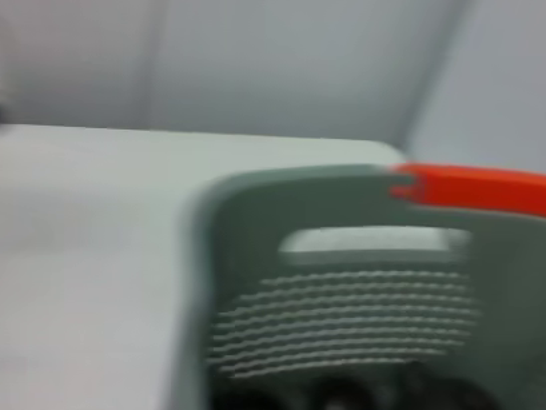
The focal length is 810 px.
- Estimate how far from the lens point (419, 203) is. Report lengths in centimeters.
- Roughly 43.2 cm.
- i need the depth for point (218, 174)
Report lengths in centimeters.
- 68.5 cm or so.
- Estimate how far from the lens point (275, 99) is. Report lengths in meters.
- Looks like 0.755 m.
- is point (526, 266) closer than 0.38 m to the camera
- no
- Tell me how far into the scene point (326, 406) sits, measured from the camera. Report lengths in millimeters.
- The camera is 510 mm from point (326, 406).
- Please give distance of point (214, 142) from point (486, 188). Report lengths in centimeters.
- Approximately 32.6 cm.
